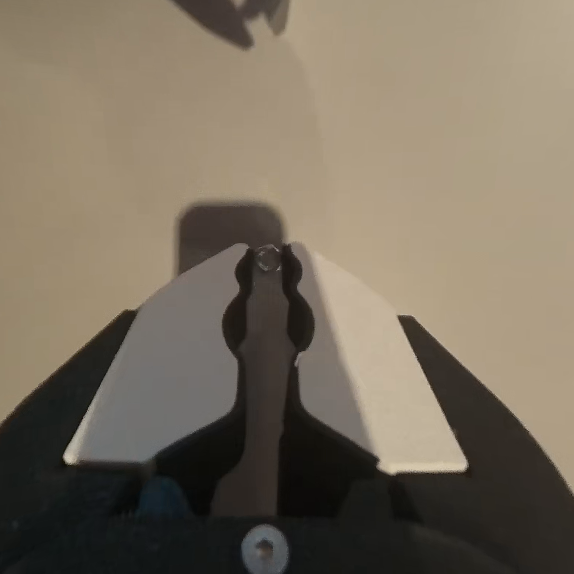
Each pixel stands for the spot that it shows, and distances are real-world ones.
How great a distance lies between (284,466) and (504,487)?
118mm

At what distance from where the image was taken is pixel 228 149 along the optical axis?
0.18 meters

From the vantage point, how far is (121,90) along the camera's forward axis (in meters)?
0.18

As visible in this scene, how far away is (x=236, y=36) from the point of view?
0.19 m

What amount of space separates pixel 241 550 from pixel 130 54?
214 millimetres

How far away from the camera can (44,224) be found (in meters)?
0.18

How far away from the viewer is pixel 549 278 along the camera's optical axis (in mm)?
181

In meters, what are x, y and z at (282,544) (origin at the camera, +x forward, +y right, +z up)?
(0.052, -0.001, -0.033)

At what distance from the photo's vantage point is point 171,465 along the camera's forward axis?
6.4cm

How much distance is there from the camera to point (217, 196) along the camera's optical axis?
0.18 metres

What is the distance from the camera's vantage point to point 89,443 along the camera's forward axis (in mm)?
64

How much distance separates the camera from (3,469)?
60 millimetres

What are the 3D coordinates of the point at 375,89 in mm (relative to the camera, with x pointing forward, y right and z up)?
(189, 41, 95)

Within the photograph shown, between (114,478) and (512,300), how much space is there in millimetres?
174

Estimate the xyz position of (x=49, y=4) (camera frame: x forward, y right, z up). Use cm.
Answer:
(18.9, -12.1, 14.2)
